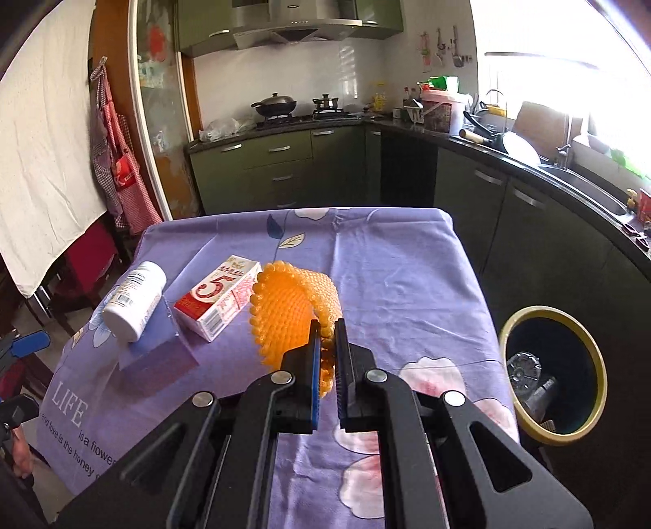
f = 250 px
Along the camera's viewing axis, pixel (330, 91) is 1.80 meters out.
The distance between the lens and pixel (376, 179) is 1.65 meters.
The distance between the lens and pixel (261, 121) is 1.84 meters.
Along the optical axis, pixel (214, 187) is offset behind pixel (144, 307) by 1.45 meters.
